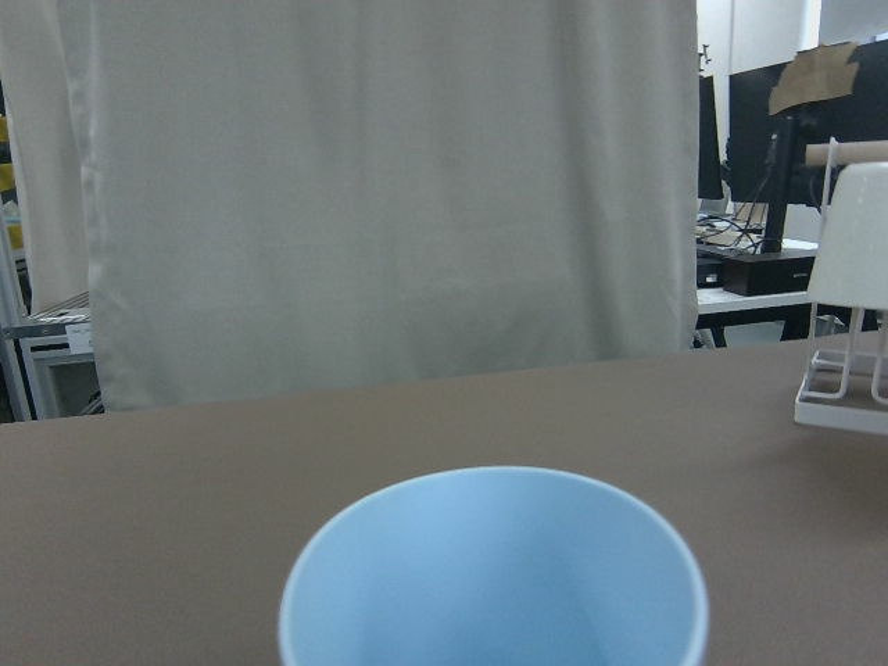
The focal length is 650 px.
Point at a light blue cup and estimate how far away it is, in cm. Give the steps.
Position in the image: (627, 590)
Opposite edges: (294, 566), (697, 566)
Apparent size = 697 - 294 = 403 px
Real size ~ 9.8 cm
Distance from the camera = focal length * real size / apparent size = 650 * 9.8 / 403 = 15.8 cm
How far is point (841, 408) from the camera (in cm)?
43.2
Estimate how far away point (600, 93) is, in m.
1.05
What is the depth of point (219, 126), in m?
1.01
